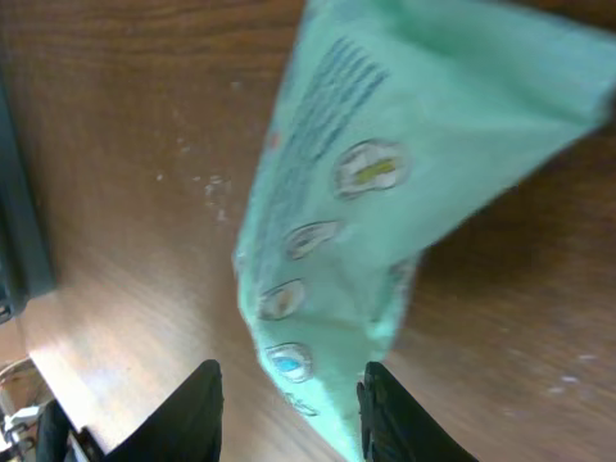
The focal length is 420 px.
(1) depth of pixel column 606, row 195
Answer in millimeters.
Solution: 86 mm
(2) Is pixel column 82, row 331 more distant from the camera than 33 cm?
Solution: yes
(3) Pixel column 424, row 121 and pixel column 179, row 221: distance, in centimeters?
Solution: 16.6 cm
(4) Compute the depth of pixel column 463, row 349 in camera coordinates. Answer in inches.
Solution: 4.6 in
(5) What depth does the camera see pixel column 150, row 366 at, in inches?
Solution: 11.9 in
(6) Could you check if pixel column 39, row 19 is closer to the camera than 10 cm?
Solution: no
